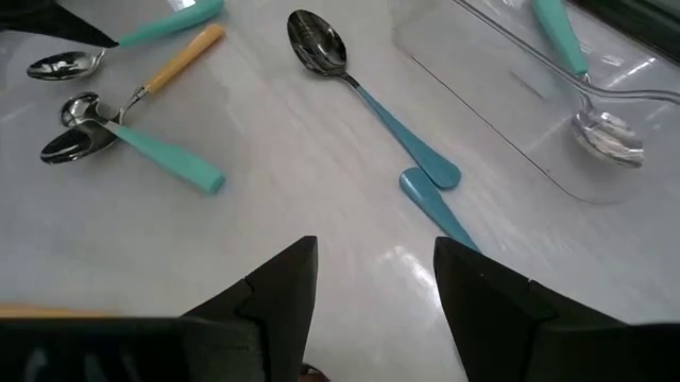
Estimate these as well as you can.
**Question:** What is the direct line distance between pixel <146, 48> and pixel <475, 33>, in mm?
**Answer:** about 322 millimeters

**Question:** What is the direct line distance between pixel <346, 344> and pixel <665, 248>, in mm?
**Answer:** about 204 millimeters

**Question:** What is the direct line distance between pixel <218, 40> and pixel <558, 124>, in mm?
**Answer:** about 314 millimeters

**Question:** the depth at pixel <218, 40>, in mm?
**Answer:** about 341 millimeters

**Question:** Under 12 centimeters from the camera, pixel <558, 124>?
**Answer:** no

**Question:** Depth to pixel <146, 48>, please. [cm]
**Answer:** about 34.9 centimeters

